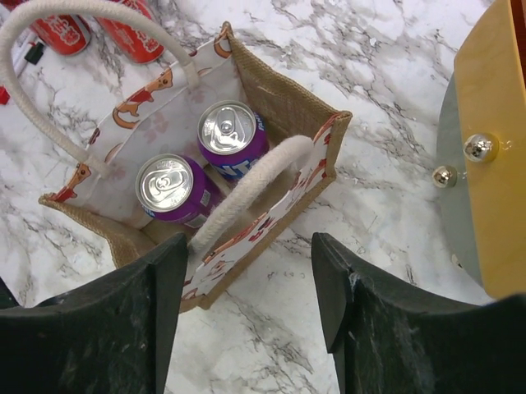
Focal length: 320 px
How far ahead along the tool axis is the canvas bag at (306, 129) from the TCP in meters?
0.164 m.
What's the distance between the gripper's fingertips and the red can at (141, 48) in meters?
0.383 m.
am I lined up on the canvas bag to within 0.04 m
Nope.
